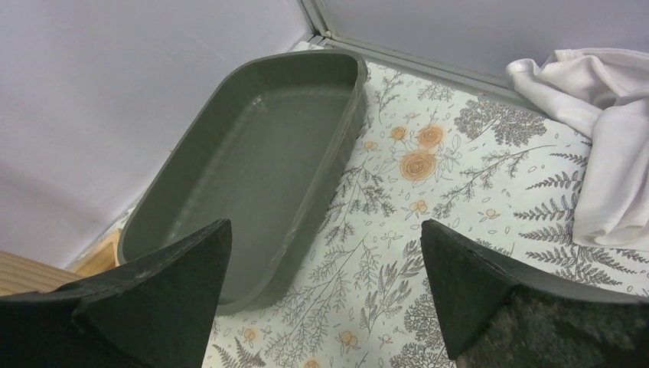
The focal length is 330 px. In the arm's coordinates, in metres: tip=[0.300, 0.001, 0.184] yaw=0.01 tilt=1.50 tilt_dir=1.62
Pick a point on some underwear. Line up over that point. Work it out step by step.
Underwear: pixel (604, 107)
Spot straight below the gripper: (414, 318)
Error right in the image ~ 0.209 m
Error up in the image ~ 0.175 m
Image right, in the arm's axes = (cos(yaw), sin(yaw)) = (cos(0.01), sin(0.01)) = (1.000, 0.010)
Image up, in the arm's axes = (-sin(yaw), cos(yaw)) = (-0.010, 1.000)
Move = error right * image right + error up * image up = 0.209 * (1.000, 0.010) + 0.175 * (-0.010, 1.000) = (0.207, 0.177) m
Goal = tip + move = (0.300, 0.001) + (0.207, 0.177) = (0.507, 0.178) m
Length of the move = sqrt(0.207**2 + 0.177**2) = 0.272 m
Lined up before moving (within 0.02 m)? 0.272 >= 0.02, so no
